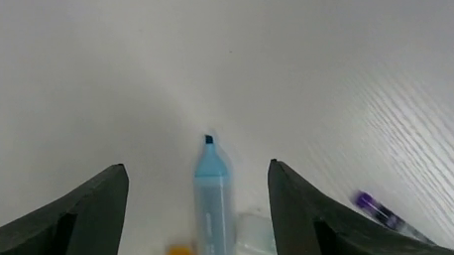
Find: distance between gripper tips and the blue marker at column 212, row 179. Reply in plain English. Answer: Distance from the claw tips to the blue marker at column 212, row 179 is estimated at 4.1 inches.
